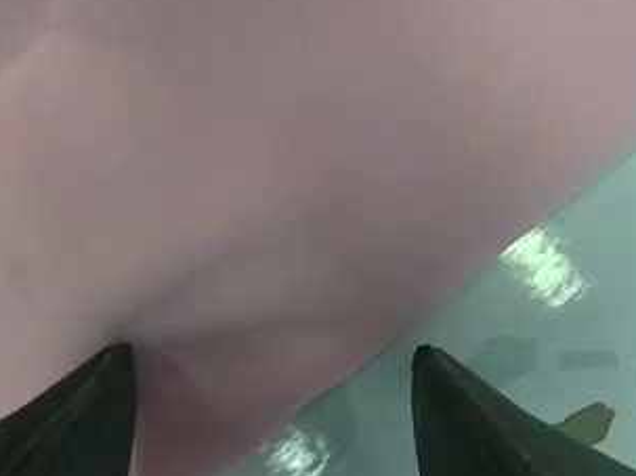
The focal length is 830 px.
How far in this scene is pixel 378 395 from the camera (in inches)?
6.13

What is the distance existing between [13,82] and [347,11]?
0.187 ft

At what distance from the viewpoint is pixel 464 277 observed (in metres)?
0.149

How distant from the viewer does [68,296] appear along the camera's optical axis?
14.9 centimetres

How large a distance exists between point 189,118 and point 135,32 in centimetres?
1.7

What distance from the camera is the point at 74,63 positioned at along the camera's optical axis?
0.450 feet

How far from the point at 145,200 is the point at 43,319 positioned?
0.100 ft

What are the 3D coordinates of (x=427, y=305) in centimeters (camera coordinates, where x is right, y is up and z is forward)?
(2.0, -1.2, 15.0)

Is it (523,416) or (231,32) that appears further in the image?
(231,32)

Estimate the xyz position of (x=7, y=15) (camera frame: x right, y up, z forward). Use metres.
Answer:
(-0.051, 0.037, 0.135)

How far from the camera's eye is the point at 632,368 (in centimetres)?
15.5

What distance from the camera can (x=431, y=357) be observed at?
5.40 inches

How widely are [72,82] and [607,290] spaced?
0.101 metres

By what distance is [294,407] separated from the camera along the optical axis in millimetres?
156

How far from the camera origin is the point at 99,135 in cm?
14.1

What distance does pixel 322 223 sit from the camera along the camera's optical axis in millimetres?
146

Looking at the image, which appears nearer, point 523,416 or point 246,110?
point 523,416

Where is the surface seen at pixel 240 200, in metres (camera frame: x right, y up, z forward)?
(-0.014, 0.007, 0.144)

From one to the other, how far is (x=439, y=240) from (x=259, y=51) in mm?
45

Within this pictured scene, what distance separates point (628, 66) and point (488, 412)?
0.219 ft

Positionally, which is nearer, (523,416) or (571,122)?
(523,416)
